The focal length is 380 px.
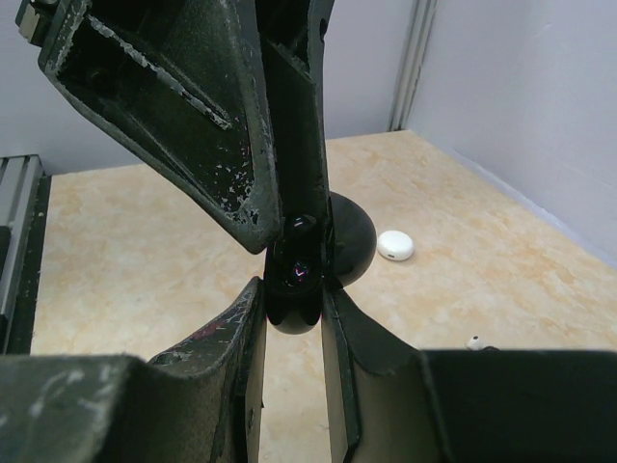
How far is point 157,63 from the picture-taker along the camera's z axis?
0.351 feet

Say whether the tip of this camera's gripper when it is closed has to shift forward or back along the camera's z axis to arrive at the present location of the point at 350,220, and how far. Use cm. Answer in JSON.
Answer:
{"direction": "back", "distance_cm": 1.8}

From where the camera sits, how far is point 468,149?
2.435 ft

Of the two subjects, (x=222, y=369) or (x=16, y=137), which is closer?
(x=222, y=369)

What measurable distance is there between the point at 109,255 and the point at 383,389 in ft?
1.609

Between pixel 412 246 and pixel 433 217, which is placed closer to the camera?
pixel 412 246

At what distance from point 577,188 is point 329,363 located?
612 mm

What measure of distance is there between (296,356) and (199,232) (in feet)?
0.750

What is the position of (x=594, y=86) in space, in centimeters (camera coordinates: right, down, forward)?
(39.4, -20.4, 51.5)

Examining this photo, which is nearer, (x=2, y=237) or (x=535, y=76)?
(x=2, y=237)

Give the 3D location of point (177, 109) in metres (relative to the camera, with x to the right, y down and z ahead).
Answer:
(-0.038, -0.036, 0.109)

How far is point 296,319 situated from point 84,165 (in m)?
0.693

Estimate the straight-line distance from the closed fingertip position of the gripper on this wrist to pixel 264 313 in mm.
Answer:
27

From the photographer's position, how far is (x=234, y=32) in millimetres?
96

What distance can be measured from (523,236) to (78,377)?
0.631 m

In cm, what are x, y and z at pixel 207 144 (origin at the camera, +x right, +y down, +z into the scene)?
(-2.9, -2.6, 10.8)

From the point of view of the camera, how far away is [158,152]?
0.369 ft

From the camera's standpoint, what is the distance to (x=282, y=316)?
12.6 cm

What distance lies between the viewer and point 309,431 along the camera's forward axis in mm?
319

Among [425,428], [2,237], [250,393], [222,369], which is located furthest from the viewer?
[2,237]

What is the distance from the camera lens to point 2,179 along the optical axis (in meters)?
0.569

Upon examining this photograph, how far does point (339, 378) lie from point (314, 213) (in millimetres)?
61

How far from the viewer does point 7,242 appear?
1.510 ft

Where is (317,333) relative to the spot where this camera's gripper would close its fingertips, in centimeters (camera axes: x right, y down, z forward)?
(1.3, 8.4, 25.0)

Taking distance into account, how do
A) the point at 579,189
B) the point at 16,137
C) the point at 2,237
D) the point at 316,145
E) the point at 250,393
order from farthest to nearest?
the point at 16,137, the point at 579,189, the point at 2,237, the point at 316,145, the point at 250,393

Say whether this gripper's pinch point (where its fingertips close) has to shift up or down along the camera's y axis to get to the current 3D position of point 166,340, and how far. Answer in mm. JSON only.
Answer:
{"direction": "down", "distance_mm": 86}

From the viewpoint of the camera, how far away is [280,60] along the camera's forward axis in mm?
113
